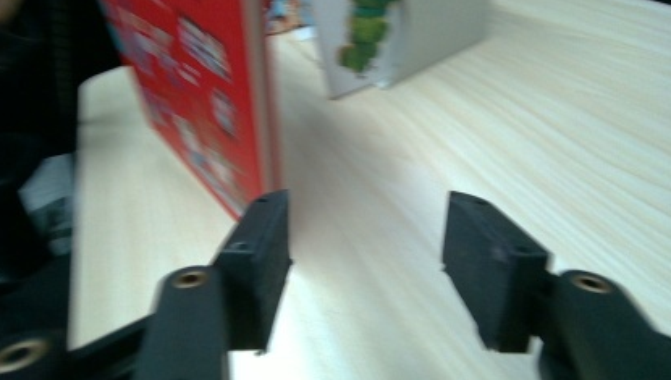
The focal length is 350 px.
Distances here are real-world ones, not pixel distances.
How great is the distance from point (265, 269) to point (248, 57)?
106 mm

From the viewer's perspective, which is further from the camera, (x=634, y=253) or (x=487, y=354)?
(x=634, y=253)

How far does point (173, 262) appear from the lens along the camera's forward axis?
0.797 feet

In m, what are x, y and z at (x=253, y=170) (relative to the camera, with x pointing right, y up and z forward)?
(-0.045, 0.011, 0.192)

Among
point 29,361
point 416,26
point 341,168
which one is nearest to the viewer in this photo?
point 29,361

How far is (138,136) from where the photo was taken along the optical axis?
1.164 ft

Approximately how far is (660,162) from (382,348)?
0.224m

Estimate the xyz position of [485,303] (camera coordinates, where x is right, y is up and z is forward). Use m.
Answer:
(0.033, -0.025, 0.077)

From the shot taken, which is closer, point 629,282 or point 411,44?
point 629,282

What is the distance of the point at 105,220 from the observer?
11.06 inches

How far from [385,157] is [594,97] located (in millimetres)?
180

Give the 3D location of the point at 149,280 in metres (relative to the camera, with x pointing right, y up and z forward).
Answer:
(-0.126, -0.061, 0.236)

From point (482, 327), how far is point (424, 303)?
0.413 feet

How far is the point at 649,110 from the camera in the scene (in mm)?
269

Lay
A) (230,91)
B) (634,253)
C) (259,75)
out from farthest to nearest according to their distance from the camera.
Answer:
(634,253) → (230,91) → (259,75)

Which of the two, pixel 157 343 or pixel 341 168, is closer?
pixel 157 343

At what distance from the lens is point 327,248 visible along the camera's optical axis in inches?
9.15

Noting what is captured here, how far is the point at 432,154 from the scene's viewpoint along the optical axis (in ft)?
0.898

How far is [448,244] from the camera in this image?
0.096 m

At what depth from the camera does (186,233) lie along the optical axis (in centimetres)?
25.8

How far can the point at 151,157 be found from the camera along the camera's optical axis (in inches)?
12.86

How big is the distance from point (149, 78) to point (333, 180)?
0.562ft

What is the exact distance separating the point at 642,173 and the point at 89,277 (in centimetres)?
38.4
